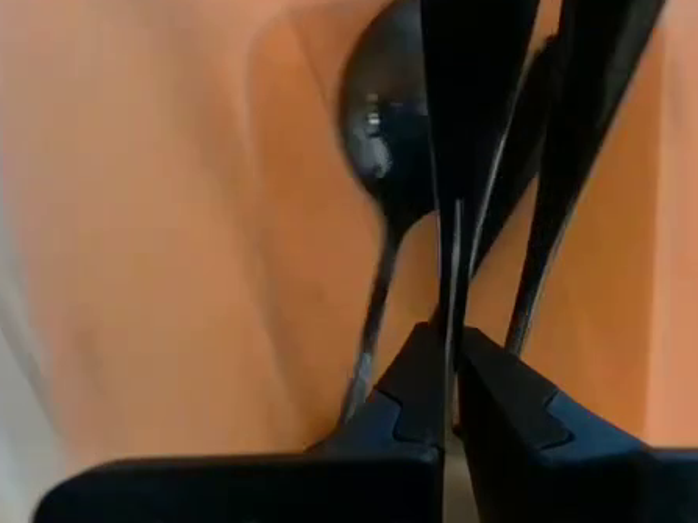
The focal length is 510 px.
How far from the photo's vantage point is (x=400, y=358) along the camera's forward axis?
0.086 metres

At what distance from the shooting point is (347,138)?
140 millimetres

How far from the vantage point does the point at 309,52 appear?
0.138 m

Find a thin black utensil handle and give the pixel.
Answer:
[448, 245]

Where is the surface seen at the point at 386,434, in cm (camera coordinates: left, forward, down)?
(-0.5, 6.1, 2.1)

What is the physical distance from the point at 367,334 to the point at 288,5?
94mm

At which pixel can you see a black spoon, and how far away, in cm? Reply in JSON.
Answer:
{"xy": [378, 127], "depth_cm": 13.5}

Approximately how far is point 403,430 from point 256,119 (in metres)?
0.109

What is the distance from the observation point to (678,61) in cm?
11.1

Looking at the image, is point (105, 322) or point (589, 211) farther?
point (105, 322)

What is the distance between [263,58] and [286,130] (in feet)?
0.066

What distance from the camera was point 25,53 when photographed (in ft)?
0.539

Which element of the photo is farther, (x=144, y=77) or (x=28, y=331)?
(x=28, y=331)

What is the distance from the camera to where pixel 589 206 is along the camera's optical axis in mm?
125

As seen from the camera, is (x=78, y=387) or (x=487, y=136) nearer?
(x=487, y=136)

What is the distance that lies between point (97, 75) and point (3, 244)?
2.72 inches

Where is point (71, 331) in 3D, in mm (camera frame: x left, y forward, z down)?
(94, 185, 24)

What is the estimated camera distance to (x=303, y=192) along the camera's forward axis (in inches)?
5.81

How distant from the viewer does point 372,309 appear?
150mm
